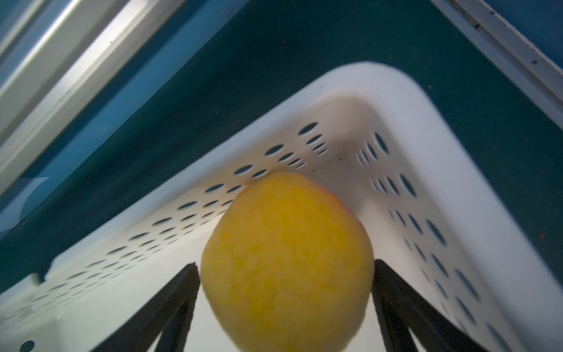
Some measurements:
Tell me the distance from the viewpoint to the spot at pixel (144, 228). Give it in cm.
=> Around 9.8 cm
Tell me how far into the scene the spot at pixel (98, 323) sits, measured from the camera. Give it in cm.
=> Around 17.5 cm
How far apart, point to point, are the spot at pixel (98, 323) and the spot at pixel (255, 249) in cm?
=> Around 20.8 cm
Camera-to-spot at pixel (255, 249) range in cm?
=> Around 7.6 cm
